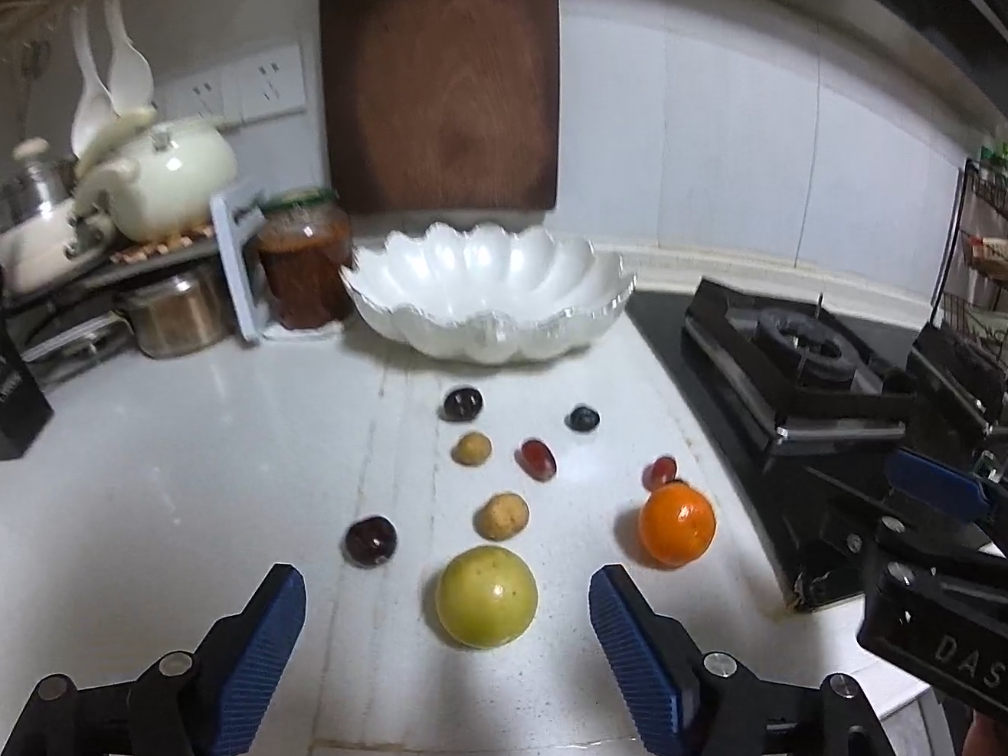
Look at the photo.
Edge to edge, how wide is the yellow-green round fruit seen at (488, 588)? 4.5 cm
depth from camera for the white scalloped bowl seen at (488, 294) 50.9 cm
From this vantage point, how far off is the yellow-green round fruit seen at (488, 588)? 19.4 cm
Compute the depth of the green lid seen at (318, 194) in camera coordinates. 39.7 cm
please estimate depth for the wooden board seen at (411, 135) 44.6 cm
